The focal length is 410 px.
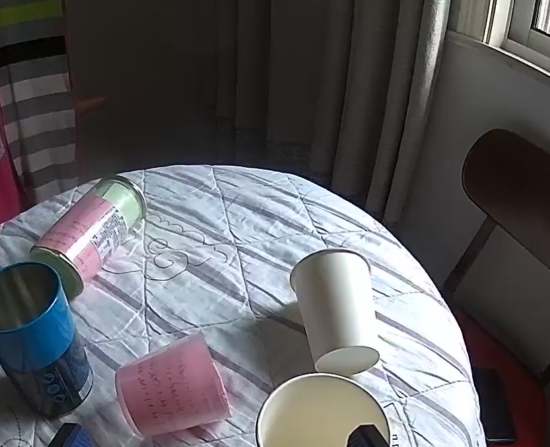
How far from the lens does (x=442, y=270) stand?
90.7 centimetres

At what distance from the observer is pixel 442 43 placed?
2.434ft

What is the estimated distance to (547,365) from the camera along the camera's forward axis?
695mm

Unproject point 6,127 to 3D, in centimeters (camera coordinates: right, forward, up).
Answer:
(-67.2, 88.2, 29.6)

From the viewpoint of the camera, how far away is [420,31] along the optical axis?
69.9cm

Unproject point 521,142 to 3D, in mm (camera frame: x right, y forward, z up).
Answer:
(453, 644, 176)

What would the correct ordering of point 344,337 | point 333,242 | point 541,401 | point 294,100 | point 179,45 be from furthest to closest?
1. point 179,45
2. point 294,100
3. point 541,401
4. point 333,242
5. point 344,337

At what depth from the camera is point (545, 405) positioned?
60.0 cm

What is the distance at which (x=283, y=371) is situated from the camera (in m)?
0.306

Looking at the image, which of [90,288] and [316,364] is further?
[90,288]

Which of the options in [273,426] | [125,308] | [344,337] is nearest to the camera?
[273,426]

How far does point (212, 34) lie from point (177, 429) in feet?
4.427

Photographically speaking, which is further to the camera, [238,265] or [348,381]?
[238,265]

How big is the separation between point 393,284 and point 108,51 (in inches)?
46.91

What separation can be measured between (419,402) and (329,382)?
0.130 meters

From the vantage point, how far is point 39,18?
2.710ft

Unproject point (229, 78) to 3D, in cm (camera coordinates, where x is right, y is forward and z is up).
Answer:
(-12.7, 123.1, 46.6)

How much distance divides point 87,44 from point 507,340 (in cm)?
141.1

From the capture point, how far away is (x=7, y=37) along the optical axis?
2.598 feet

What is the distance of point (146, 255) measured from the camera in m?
0.406

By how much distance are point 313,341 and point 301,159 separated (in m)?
0.908

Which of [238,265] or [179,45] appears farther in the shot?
[179,45]

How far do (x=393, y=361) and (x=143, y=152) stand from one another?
50.48 inches
